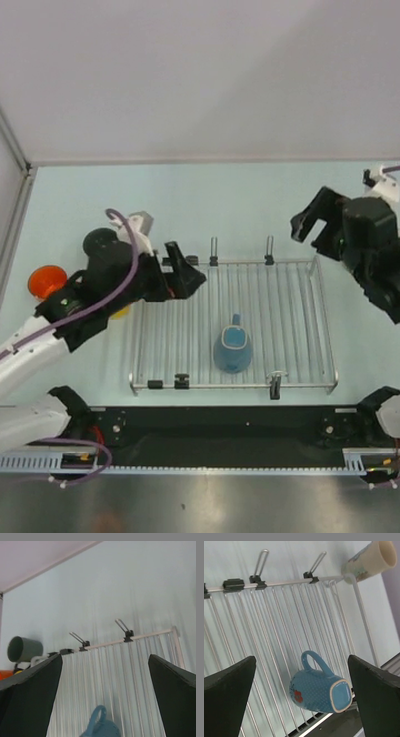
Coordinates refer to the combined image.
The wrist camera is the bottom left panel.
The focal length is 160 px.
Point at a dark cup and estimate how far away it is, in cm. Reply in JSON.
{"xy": [24, 649], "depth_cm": 52.3}
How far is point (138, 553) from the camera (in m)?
0.48
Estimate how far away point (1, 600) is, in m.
0.86
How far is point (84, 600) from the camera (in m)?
0.55
